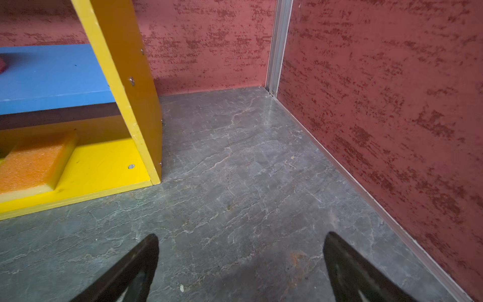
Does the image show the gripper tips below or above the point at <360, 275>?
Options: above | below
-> above
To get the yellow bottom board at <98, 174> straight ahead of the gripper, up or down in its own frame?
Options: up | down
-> down
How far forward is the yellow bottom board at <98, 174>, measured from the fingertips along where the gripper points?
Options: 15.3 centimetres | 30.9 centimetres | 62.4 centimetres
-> 15.3 centimetres
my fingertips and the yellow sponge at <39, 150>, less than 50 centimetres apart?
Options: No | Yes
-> Yes
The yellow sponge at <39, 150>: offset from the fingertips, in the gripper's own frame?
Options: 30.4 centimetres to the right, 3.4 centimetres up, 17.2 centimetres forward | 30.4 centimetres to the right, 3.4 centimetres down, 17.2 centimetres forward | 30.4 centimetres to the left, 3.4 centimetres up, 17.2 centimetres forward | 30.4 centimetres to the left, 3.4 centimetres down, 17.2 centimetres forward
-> 30.4 centimetres to the left, 3.4 centimetres down, 17.2 centimetres forward
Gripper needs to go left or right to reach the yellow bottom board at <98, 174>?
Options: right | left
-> left
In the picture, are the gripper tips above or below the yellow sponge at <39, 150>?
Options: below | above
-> below
